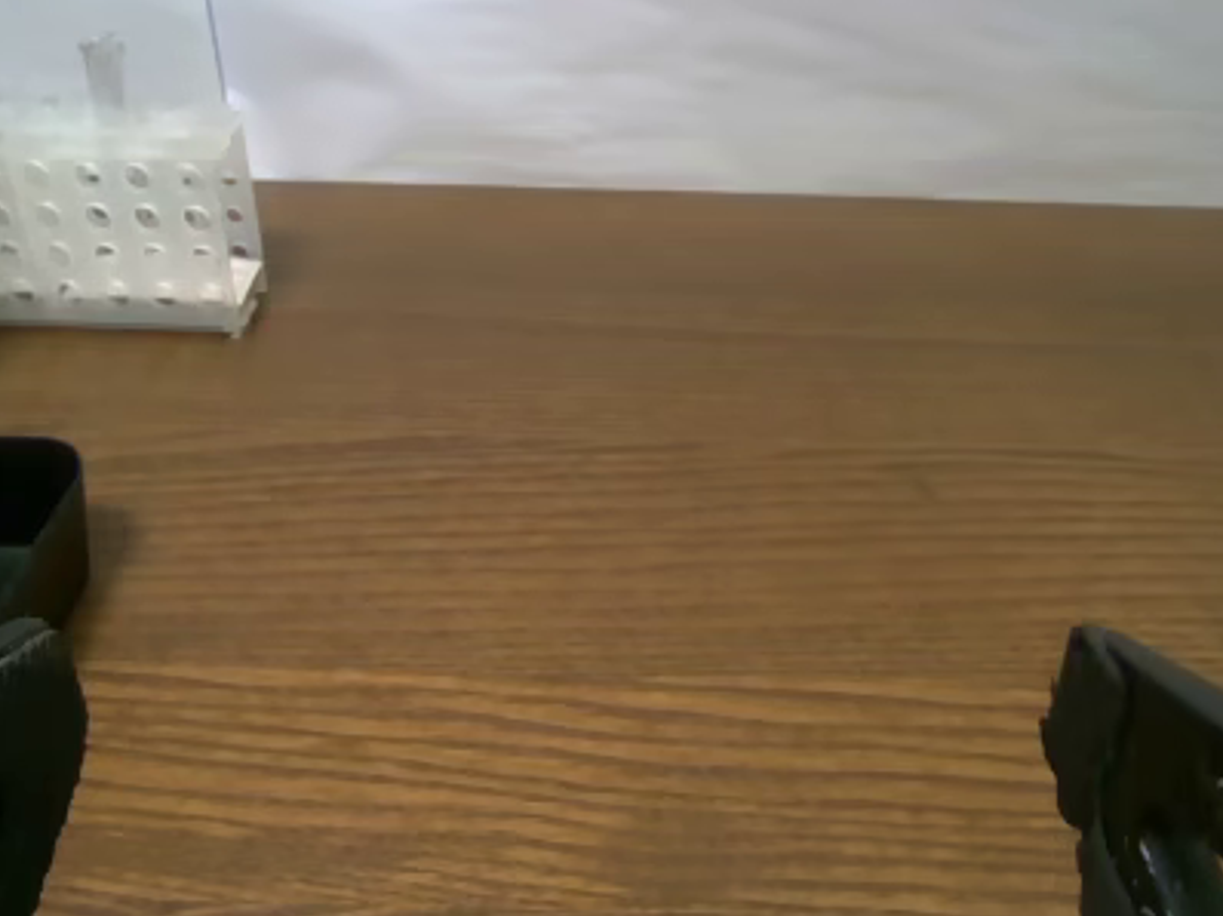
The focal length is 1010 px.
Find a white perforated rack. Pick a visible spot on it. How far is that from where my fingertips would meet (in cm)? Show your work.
Where the fingertips would meet: pixel (570, 677), depth ~ 9.8 cm
White perforated rack: pixel (50, 216), depth ~ 43.7 cm
Ahead = object depth - fingertip depth = 43.7 - 9.8 = 33.9 cm
Right of the fingertips ~ -22.6 cm
Down from the fingertips ~ -10.0 cm
Total distance = sqrt(ahead**2 + right**2 + down**2) = sqrt(33.9**2 + (-22.6)**2 + (-10.0)**2) = 42.0 cm
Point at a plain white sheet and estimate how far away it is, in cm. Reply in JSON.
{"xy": [1129, 10], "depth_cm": 55.9}
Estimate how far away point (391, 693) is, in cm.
30.0
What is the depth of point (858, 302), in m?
0.508
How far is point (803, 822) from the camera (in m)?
0.268
